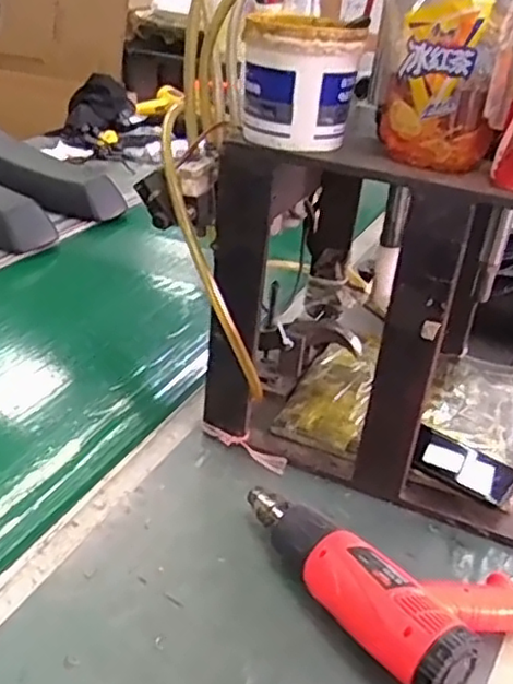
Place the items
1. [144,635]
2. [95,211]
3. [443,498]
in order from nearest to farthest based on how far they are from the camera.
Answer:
[144,635] < [443,498] < [95,211]

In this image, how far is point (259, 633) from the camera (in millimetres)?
664

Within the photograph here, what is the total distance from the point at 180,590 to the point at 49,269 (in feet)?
3.35

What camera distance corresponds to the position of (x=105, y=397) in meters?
0.98

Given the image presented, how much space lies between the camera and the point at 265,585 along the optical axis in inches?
28.14

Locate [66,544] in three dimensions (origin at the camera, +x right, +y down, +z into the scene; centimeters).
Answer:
(-19.7, 20.9, 73.0)

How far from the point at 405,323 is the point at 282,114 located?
24.3cm

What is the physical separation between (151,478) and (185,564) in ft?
0.44

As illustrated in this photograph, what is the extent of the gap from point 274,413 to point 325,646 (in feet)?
1.17

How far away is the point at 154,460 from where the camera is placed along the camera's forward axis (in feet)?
2.82

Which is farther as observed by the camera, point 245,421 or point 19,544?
point 245,421

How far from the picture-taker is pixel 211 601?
0.69 metres

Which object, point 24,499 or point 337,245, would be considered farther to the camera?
point 337,245

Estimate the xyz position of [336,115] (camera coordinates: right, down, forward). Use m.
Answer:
(0.079, -0.225, 0.716)

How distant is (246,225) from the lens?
768 mm

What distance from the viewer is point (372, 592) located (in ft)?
2.06

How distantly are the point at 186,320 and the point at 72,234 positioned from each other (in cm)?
45.7

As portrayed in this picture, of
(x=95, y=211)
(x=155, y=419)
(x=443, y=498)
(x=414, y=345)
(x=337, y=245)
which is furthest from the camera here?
(x=95, y=211)

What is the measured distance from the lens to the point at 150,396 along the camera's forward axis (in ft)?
3.31

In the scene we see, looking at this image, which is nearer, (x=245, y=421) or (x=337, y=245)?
(x=245, y=421)

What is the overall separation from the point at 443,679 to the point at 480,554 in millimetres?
240

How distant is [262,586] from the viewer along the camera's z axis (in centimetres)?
71.3

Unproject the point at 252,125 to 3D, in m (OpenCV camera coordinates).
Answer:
(-0.004, -0.219, 0.727)
